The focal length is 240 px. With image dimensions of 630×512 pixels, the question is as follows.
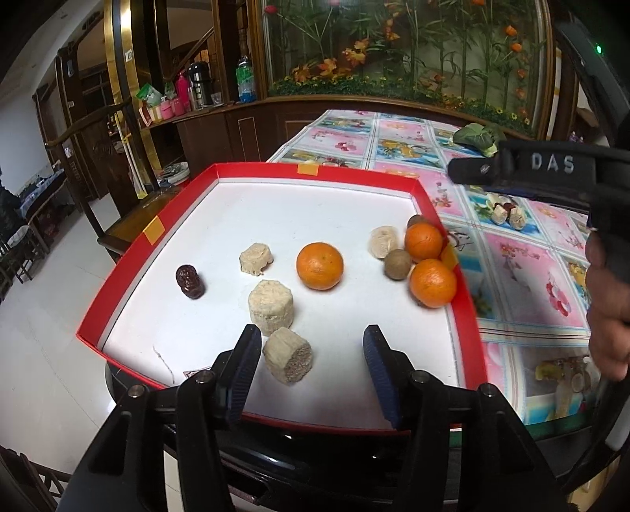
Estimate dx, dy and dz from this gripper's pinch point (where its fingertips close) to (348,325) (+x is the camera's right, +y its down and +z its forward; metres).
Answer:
(0.023, 0.002, 0.017)

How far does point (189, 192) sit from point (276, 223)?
0.363 ft

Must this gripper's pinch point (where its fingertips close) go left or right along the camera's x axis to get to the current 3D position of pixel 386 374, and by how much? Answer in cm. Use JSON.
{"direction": "right", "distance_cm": 2.7}

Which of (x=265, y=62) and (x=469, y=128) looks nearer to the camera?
(x=469, y=128)

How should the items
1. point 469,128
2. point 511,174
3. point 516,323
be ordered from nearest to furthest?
point 511,174
point 516,323
point 469,128

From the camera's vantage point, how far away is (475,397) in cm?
6.0

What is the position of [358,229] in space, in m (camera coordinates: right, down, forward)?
(0.042, -0.034, 0.217)

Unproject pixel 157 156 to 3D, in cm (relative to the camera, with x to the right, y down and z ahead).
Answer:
(-124.1, -88.7, 151.2)

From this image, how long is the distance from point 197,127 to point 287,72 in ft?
2.111

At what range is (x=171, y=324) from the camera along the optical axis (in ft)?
0.474

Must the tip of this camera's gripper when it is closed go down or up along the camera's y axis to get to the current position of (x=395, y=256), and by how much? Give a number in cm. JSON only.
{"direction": "up", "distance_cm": 4.2}

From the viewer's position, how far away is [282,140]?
1.345 metres

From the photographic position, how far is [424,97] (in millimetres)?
998

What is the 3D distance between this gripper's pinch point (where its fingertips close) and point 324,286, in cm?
3.4

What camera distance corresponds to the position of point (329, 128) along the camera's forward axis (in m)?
0.475

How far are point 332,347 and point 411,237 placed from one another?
105mm

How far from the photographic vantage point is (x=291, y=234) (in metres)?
0.211

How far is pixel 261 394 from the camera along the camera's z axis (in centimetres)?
11.7

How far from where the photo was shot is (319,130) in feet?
1.514

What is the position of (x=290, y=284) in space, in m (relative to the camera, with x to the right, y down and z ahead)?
(-0.016, 0.013, 0.170)

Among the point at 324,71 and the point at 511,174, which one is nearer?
the point at 511,174

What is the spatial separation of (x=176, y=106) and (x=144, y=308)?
1.764m

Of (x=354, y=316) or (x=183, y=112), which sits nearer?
(x=354, y=316)

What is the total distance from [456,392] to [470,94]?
1568 millimetres

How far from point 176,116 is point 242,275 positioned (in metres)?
1.709

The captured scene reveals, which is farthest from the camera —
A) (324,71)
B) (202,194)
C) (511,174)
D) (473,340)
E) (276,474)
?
(324,71)

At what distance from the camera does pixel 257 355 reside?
11.0cm
